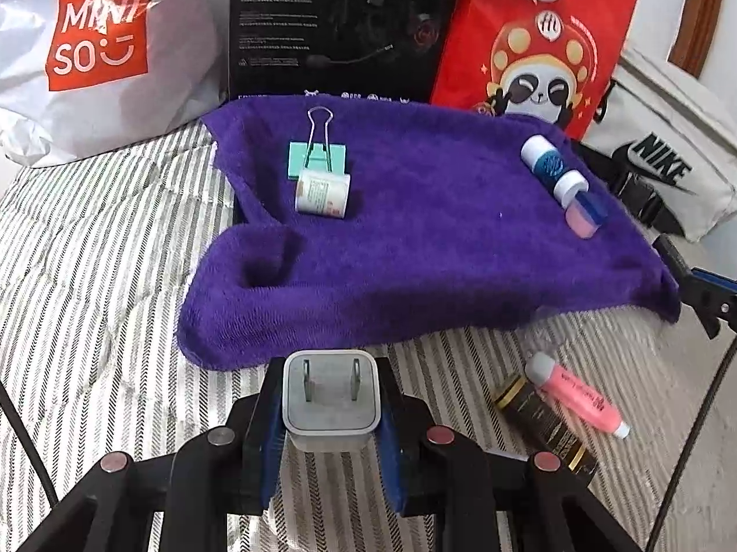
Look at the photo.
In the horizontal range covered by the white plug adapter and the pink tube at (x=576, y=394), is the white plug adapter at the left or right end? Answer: Left
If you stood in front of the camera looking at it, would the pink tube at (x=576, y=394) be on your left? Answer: Yes
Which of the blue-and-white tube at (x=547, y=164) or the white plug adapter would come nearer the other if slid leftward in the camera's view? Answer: The blue-and-white tube
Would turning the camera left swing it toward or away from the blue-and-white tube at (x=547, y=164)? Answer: Away from
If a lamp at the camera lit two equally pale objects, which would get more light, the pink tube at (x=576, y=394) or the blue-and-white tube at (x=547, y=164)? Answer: The pink tube
